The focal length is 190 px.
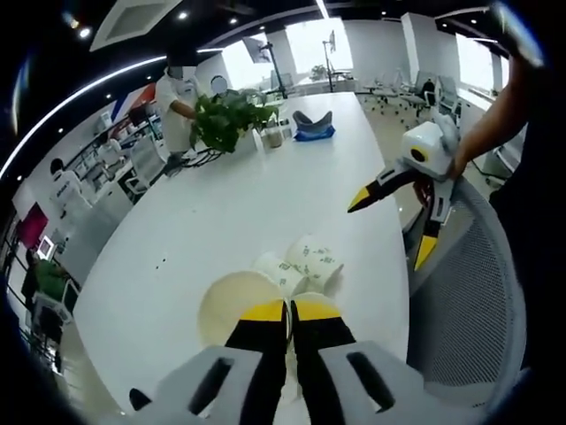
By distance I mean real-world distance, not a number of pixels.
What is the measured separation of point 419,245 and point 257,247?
32.5 cm

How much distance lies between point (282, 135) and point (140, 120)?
12.243 ft

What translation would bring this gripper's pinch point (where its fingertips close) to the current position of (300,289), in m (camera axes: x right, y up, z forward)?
(0.024, -0.074, 0.160)

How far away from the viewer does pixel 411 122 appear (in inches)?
101.66

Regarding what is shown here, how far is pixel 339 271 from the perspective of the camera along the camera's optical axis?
0.296m

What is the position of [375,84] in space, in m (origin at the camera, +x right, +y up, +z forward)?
(2.247, 3.246, 3.536)

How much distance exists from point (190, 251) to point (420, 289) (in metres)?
0.542

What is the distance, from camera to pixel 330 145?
694 mm

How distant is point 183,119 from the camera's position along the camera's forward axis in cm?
107.8

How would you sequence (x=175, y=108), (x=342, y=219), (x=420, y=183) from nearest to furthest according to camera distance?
(x=420, y=183)
(x=342, y=219)
(x=175, y=108)

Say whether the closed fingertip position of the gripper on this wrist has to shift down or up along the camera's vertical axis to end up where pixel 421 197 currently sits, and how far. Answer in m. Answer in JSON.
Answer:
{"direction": "up", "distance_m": 0.076}

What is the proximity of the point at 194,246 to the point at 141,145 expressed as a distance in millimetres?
2106

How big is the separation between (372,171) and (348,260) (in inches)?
12.38

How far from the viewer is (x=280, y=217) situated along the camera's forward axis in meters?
0.466

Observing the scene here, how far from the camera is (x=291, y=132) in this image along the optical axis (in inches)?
33.00

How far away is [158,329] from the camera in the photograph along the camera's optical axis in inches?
11.37

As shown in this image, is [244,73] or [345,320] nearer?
[345,320]

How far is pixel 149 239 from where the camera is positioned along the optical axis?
1.763 ft

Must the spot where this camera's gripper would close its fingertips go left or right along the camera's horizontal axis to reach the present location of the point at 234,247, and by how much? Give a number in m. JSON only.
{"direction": "left", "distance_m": 0.122}

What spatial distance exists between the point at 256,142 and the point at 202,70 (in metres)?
6.025

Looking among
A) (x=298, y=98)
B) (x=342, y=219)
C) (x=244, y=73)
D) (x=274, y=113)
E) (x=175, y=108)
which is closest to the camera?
(x=342, y=219)

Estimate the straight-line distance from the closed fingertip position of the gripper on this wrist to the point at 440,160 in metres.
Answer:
0.224

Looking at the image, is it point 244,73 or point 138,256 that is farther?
point 244,73

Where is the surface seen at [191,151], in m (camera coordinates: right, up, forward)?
(-0.639, 0.404, 1.086)

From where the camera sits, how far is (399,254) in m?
0.313

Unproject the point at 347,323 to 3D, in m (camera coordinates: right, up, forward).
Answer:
(0.097, -0.180, 0.253)

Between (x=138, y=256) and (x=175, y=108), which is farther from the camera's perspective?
(x=175, y=108)
